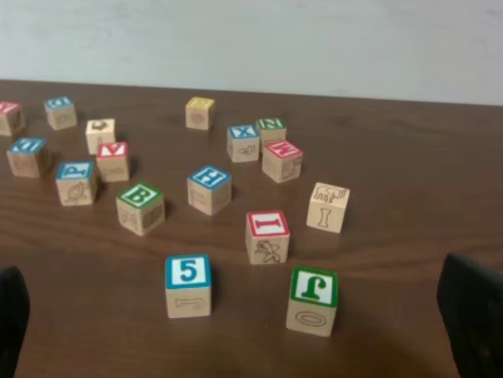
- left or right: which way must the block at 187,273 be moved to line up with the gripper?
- Right
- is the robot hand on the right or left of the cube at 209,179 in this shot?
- Right
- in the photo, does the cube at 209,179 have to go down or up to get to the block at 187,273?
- Down
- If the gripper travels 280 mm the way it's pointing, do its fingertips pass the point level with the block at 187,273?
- Yep
